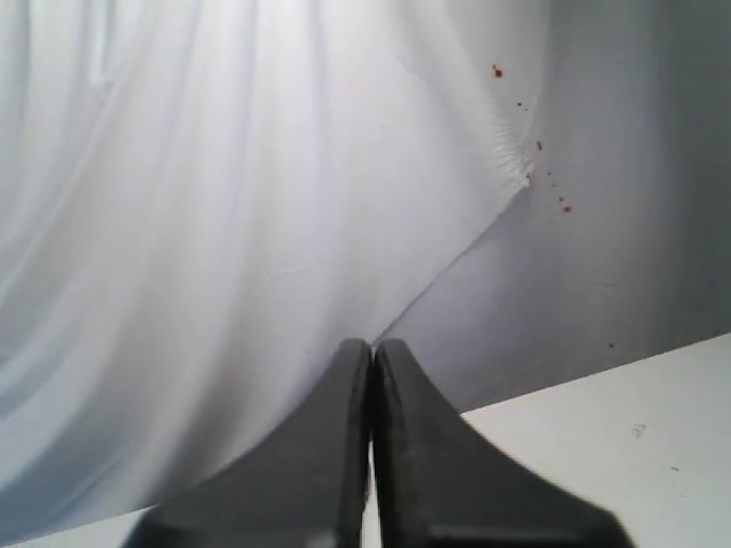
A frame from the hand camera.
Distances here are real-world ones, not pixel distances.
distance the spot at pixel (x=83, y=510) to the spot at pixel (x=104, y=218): 0.61 m.
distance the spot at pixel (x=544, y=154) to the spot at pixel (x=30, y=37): 0.83 m.
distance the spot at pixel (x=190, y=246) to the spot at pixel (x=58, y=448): 0.52 m.
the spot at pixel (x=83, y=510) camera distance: 1.15 m.
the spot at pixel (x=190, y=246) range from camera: 0.96 m.
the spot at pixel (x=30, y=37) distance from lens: 0.91 m.
